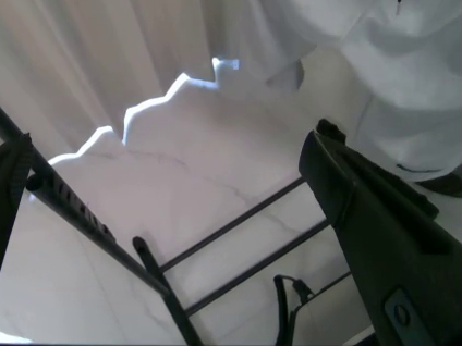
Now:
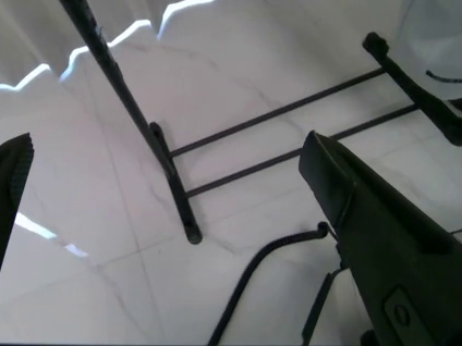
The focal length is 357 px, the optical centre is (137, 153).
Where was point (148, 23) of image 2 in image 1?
[110, 129]
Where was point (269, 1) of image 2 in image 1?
[221, 94]
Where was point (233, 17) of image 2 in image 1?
[192, 114]
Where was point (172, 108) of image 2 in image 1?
[152, 216]
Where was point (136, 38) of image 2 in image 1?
[101, 146]
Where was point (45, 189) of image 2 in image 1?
[32, 330]
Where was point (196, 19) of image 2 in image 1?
[157, 119]
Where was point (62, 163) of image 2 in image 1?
[47, 295]
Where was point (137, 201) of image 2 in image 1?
[136, 329]
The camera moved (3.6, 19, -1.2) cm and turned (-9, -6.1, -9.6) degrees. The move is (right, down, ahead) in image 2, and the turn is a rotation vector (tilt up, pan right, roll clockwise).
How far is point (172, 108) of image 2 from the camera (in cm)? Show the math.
In image 1: (152, 216)
Lens distortion: small
With the camera's turn undone = (152, 216) rotated by (9, 6.1, 9.6) degrees = (184, 165)
Parallax in y = 165 - 108 = 57 px
Pixels from centre = 165 - 153 = 12 px
Depth = (focal length * move down - pixels from centre * move ahead) / parallax = (357 * 19 - 12 * (-1.2)) / 57 = (6783 - (-14.4)) / 57 = 6797.4 / 57 = 119.3 cm
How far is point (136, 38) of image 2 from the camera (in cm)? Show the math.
In image 1: (101, 146)
Lens distortion: small
With the camera's turn undone = (101, 146) rotated by (9, 6.1, 9.6) degrees = (145, 87)
Parallax in y = 87 - 38 = 49 px
Pixels from centre = 87 - 153 = -66 px
Depth = (focal length * move down - pixels from centre * move ahead) / parallax = (357 * 19 - (-66) * (-1.2)) / 49 = (6783 - 79.2) / 49 = 6703.8 / 49 = 136.8 cm
